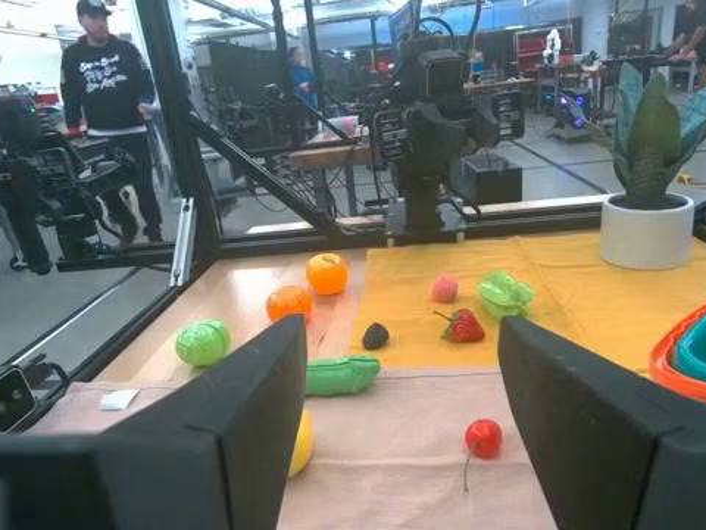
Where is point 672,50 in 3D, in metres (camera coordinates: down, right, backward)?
(-1.852, 2.772, -4.056)

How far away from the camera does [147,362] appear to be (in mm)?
507

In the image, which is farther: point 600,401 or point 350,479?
point 350,479

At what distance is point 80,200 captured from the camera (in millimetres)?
786

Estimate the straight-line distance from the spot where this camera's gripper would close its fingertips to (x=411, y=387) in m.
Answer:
0.311

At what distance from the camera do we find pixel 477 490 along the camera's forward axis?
297 millimetres

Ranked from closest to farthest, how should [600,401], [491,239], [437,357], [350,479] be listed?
[600,401]
[350,479]
[437,357]
[491,239]

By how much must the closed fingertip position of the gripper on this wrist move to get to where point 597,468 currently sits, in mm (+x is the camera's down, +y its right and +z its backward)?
(11, 23, 40)

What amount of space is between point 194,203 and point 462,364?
20.59 inches

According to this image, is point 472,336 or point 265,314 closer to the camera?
point 472,336

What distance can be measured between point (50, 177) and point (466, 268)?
26.46 inches

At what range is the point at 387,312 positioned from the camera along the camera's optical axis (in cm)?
54.2

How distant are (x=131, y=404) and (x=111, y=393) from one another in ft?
0.112

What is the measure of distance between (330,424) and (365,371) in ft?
0.168

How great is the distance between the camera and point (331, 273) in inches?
23.43

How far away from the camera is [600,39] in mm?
4193

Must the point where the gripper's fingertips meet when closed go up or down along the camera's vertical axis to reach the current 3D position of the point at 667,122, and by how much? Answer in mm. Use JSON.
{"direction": "up", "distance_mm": 169}

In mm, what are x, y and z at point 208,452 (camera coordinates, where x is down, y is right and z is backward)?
(22, -17, -56)

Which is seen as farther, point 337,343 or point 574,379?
point 337,343

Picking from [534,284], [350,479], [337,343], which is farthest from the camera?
[534,284]

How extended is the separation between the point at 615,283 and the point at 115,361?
562 mm

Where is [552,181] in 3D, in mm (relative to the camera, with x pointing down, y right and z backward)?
(-596, 1432, -3406)

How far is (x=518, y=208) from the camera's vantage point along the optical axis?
82.4cm

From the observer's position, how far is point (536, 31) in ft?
14.092

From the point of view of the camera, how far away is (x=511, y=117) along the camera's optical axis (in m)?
0.582

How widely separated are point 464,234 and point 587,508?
689 millimetres

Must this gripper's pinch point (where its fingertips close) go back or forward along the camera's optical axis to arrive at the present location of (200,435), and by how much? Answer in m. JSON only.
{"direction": "back", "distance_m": 0.051}
